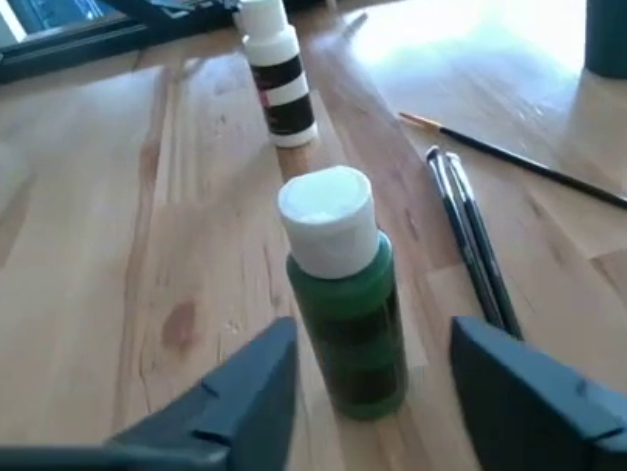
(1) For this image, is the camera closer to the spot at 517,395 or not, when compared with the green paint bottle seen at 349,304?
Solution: yes
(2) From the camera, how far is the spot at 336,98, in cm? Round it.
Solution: It's roughly 40 cm from the lens.
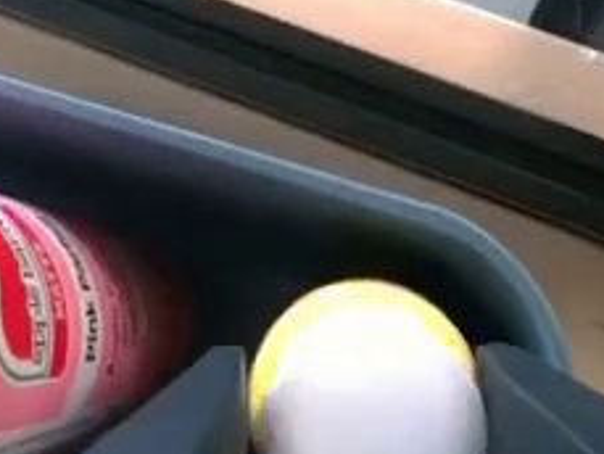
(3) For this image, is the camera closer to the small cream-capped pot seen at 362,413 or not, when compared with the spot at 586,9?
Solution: yes
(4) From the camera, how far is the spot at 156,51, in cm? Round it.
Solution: It's roughly 21 cm from the lens.
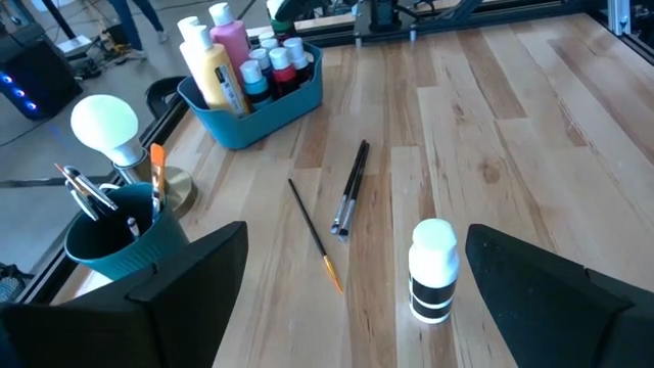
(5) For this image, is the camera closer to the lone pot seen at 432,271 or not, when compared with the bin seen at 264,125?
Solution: yes
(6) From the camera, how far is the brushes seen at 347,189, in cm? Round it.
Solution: It's roughly 39 cm from the lens.
